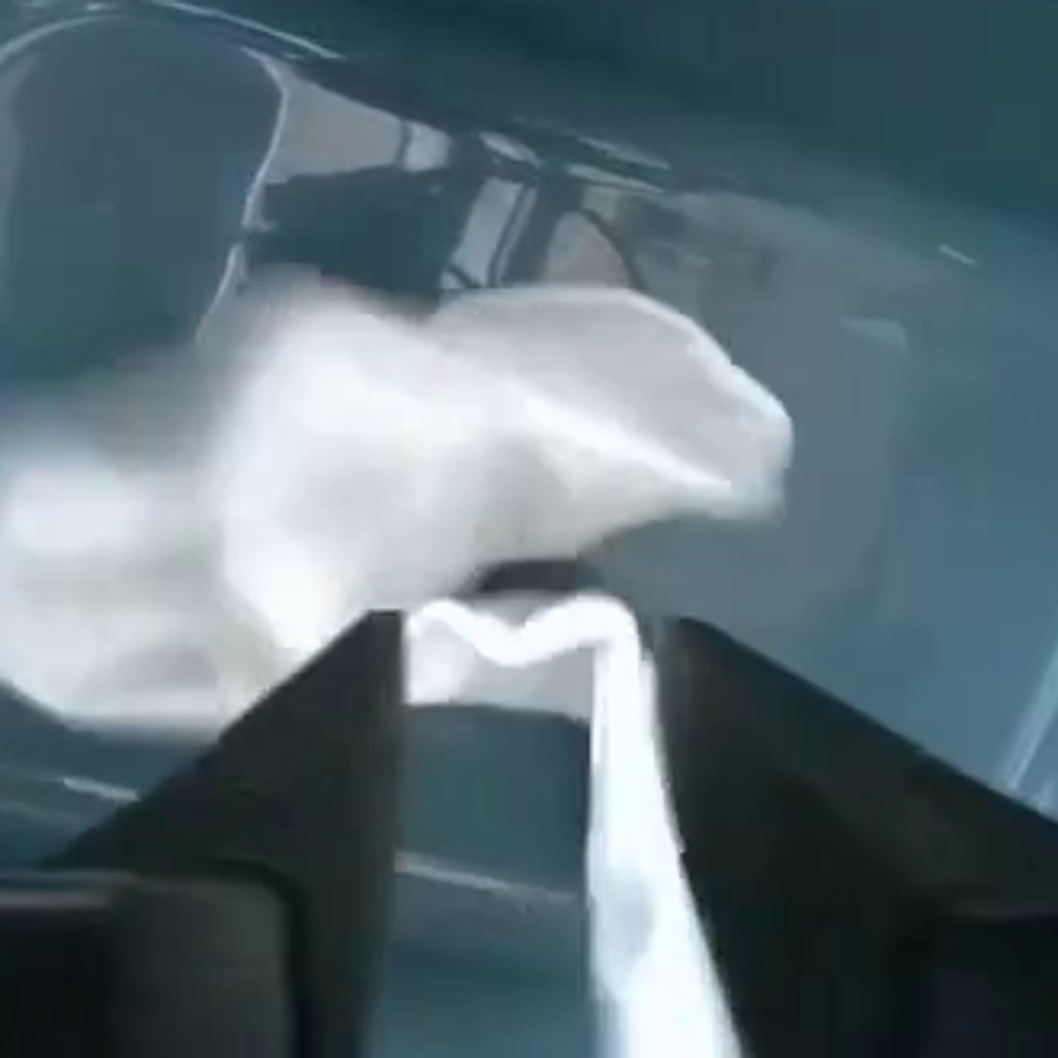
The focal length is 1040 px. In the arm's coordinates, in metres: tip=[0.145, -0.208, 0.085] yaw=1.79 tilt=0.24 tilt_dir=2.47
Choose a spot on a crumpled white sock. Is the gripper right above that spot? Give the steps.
Crumpled white sock: pixel (328, 482)
Where the gripper would land: (416, 526)
Gap right in the image ≈ -0.015 m
Gap up in the image ≈ 0.008 m
Image right, in the arm's axes = (cos(yaw), sin(yaw)) = (cos(1.79), sin(1.79)) = (-0.217, 0.976)
Image up, in the arm's axes = (-sin(yaw), cos(yaw)) = (-0.976, -0.217)
Move = gap right · image right + gap up · image up = -0.015 · (-0.217, 0.976) + 0.008 · (-0.976, -0.217) = (-0.005, -0.016) m
Target = tip + move = (0.145, -0.208) + (-0.005, -0.016) = (0.140, -0.224) m
Length of the move = √((-0.005)² + (-0.016)²) = 0.017 m
Lined up (within 0.02 m)? 0.017 < 0.02, so yes
